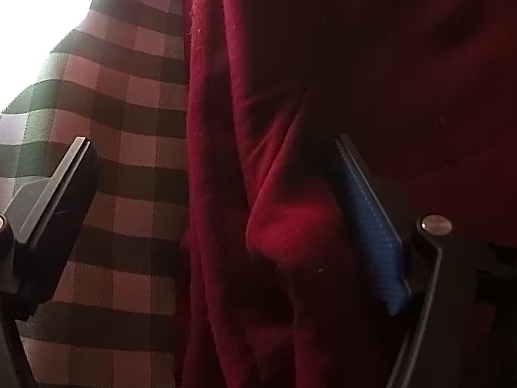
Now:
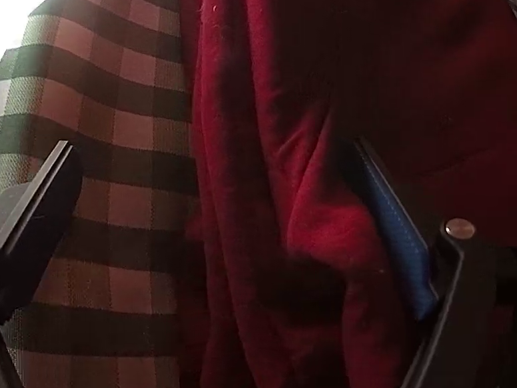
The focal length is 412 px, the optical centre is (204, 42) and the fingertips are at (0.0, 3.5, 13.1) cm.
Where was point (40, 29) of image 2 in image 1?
[53, 65]
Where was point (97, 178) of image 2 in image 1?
[106, 193]
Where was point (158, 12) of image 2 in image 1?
[163, 38]
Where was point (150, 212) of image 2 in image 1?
[151, 222]
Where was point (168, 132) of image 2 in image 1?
[169, 149]
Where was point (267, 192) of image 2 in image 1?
[244, 197]
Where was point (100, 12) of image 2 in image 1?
[105, 45]
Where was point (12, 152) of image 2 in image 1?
[31, 175]
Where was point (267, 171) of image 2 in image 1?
[243, 176]
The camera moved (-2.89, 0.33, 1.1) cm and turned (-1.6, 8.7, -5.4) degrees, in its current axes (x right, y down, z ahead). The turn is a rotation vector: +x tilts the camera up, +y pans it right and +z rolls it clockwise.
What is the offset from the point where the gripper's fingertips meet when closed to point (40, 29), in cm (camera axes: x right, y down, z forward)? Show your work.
Same point in image 1: (53, 65)
Lens distortion: small
Without the rotation = (53, 65) rotated by (1.6, -8.7, 5.4) degrees = (-24, 36)
Shift in x = -24 − 40 = -64 px
Pixels from centre = -24 − 204 = -228 px
Depth = (focal length × move right − pixels from centre × move ahead) ÷ shift = (412 × (-2.89) − (-228) × 1.1) ÷ (-64) = (-1190.68 − (-250.8)) ÷ (-64) = -939.88 ÷ (-64) = 14.7 cm
Right of the camera ≈ -6.2 cm
Down from the camera ≈ -0.5 cm
From the fingertips = (right, down, depth) − fingertips = (-6.2, -0.5, 14.7) − (0.0, 3.5, 13.1) = (-6.2, -4.0, 1.6) cm
If I closed now, would that point be between the fingertips? no
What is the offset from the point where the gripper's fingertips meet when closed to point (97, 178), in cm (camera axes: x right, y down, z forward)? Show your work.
Same point in image 1: (106, 193)
Lens distortion: noticeable, but triangulation still works here
Without the rotation = (106, 193) rotated by (1.6, -8.7, 5.4) degrees = (24, 174)
Shift in x = 24 − 97 = -73 px
Pixels from centre = 24 − 204 = -180 px
Depth = (focal length × move right − pixels from centre × move ahead) ÷ shift = (412 × (-2.89) − (-180) × 1.1) ÷ (-73) = (-1190.68 − (-198)) ÷ (-73) = -992.68 ÷ (-73) = 13.6 cm
Right of the camera ≈ -3.7 cm
Down from the camera ≈ 4.8 cm
From the fingertips = (right, down, depth) − fingertips = (-3.7, 4.8, 13.6) − (0.0, 3.5, 13.1) = (-3.7, 1.3, 0.5) cm
If I closed now, would that point be between the fingertips? maybe
